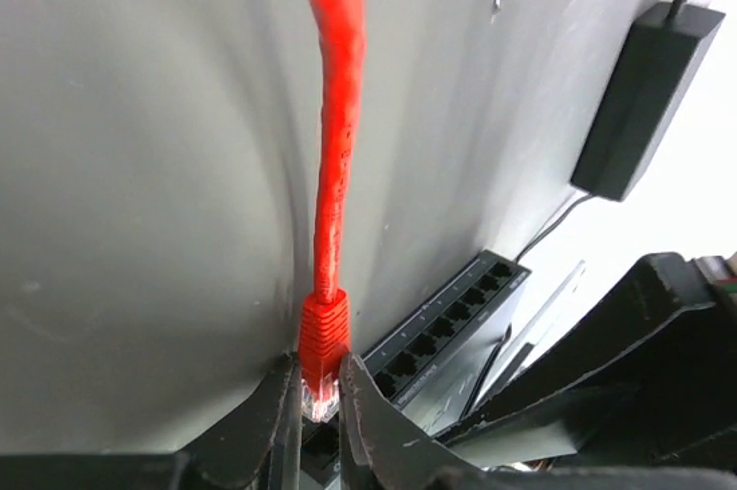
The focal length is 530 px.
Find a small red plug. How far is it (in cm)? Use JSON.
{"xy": [324, 331], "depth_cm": 13.3}
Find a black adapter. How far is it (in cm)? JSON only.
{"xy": [666, 43], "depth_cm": 28.4}
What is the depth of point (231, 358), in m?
0.123
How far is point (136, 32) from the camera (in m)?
0.069
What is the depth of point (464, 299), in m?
0.229
